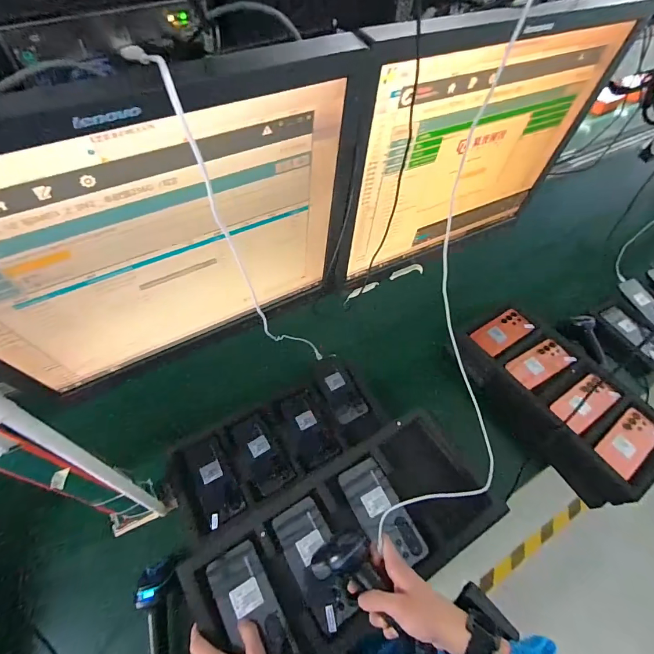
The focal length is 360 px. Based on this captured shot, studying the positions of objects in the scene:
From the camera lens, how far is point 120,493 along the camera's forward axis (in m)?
0.602

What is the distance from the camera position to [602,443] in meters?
0.771

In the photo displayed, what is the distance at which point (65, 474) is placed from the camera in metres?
0.487

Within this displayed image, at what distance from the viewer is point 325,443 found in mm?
812

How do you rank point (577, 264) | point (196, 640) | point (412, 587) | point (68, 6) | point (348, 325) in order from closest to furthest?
point (68, 6), point (412, 587), point (196, 640), point (348, 325), point (577, 264)

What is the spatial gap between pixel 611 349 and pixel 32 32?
51.93 inches

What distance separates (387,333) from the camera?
89.6cm

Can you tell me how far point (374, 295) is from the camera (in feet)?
2.967

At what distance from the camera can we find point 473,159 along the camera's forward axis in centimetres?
44.9

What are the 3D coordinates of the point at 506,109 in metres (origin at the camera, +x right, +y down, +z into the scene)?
(0.201, -0.243, 0.401)

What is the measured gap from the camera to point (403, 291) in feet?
2.898

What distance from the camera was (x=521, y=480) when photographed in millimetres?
761

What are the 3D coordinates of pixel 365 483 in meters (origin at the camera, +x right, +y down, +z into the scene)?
(0.066, 0.267, 0.614)

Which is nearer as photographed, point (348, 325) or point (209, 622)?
point (209, 622)

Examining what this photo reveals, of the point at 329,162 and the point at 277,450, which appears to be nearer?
the point at 329,162

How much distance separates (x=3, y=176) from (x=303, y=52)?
215mm

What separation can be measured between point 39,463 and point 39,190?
0.394 meters

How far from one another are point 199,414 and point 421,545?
51.9 centimetres

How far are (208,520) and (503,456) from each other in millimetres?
637

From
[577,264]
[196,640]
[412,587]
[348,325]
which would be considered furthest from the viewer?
[577,264]

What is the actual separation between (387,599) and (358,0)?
0.681 meters

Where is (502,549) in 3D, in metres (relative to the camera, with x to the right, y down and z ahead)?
(0.595, 0.756, 1.220)
